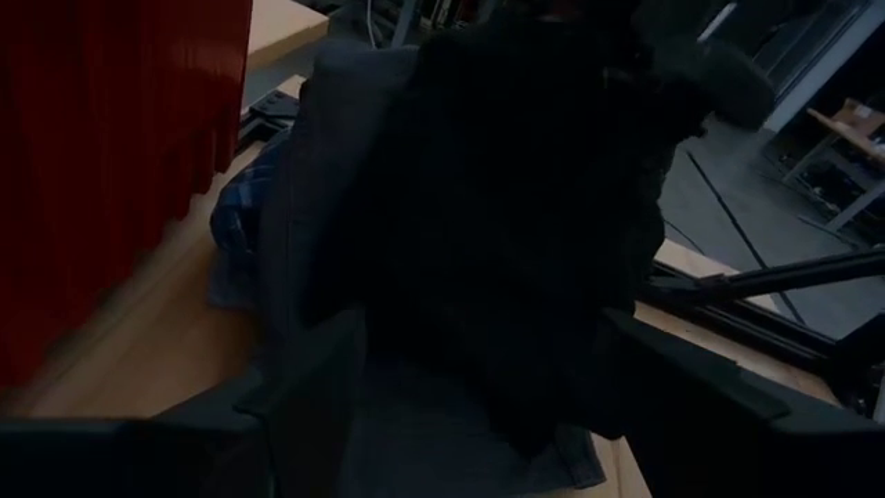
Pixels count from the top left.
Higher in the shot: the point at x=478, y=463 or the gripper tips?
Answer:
the gripper tips
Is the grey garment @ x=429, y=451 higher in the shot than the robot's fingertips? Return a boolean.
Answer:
false
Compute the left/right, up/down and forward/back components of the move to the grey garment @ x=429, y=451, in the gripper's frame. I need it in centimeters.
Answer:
left by 2.0 centimeters / down by 13.2 centimeters / forward by 9.8 centimeters
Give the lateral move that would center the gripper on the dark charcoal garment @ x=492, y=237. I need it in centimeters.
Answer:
right by 1.4 centimeters
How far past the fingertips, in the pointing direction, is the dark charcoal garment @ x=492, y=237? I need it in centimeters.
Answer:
approximately 12.9 centimeters
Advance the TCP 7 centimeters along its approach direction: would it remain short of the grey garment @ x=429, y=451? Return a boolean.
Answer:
true
